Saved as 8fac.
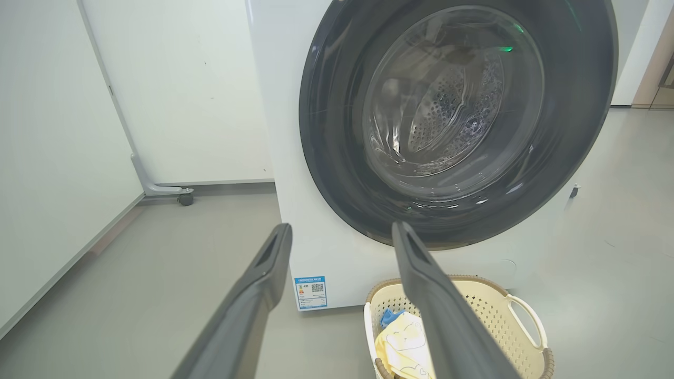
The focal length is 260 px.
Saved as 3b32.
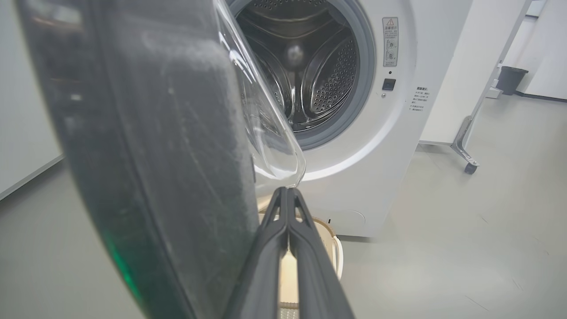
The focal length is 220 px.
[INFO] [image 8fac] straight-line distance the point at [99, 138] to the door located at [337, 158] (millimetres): 930
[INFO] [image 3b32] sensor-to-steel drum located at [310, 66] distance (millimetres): 666
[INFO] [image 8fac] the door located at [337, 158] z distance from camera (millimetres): 408
